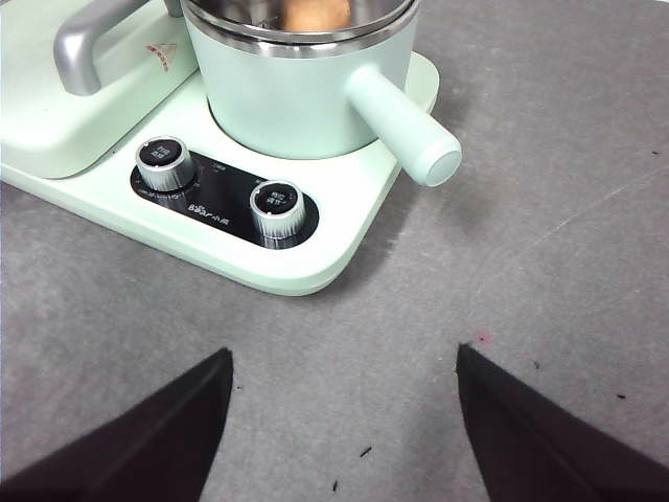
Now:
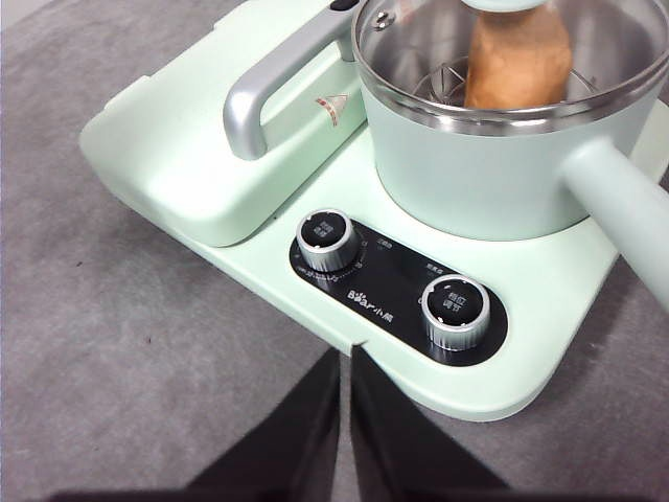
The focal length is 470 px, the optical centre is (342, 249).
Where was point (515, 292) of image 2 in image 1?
[323, 195]
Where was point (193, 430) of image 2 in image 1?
[45, 352]
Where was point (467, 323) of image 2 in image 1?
[287, 211]
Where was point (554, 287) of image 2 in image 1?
[352, 188]
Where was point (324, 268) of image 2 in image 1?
[165, 188]
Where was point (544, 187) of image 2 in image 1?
[336, 107]
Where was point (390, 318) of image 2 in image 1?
[226, 222]
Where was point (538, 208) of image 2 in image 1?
[336, 127]
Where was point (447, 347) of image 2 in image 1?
[274, 236]
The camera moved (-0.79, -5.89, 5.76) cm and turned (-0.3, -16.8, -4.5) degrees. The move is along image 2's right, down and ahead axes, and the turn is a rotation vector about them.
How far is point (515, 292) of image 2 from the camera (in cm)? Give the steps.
Same point in image 1: (323, 195)
Lens distortion: small
Without the rotation = (323, 195) rotated by (0.3, 16.8, 4.5) degrees = (468, 195)
Parallax in y = 195 − 292 = -97 px
Pixels from centre = 195 − 249 = -54 px
Depth = (focal length × move down − pixels from centre × move ahead) / parallax = (470 × (-5.89) − (-54) × 5.76) / (-97) = (-2768.3 − (-311.04)) / (-97) = -2457.26 / (-97) = 25.3 cm
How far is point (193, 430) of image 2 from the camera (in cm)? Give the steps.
Same point in image 1: (45, 352)
Lens distortion: small
Without the rotation = (45, 352) rotated by (0.3, 16.8, 4.5) degrees = (206, 321)
Parallax in y = 321 − 430 = -109 px
Pixels from centre = 321 − 249 = 72 px
Depth = (focal length × move down − pixels from centre × move ahead) / parallax = (470 × (-5.89) − 72 × 5.76) / (-109) = (-2768.3 − 414.72) / (-109) = -3183.02 / (-109) = 29.2 cm
